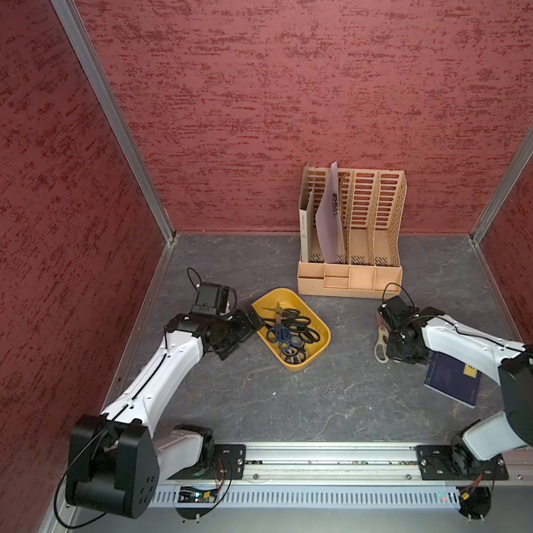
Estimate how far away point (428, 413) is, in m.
0.832
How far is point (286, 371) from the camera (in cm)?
89.7
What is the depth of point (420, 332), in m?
0.642
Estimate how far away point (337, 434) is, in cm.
79.8
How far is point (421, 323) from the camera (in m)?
0.644
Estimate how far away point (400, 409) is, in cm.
83.9
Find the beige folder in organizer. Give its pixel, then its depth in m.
(305, 244), 0.962 m
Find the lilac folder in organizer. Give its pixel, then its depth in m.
(332, 245), 1.099 m
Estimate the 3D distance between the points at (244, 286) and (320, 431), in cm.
50.8
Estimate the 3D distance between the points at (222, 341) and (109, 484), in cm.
32.7
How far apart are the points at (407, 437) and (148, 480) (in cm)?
60.3
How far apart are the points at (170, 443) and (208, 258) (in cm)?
69.8
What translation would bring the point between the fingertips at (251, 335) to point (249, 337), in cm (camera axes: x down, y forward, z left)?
-1.5, -9.4, -1.3
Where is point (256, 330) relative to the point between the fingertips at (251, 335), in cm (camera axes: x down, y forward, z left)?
-3.1, -8.9, -2.8
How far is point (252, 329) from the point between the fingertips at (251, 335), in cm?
10.4
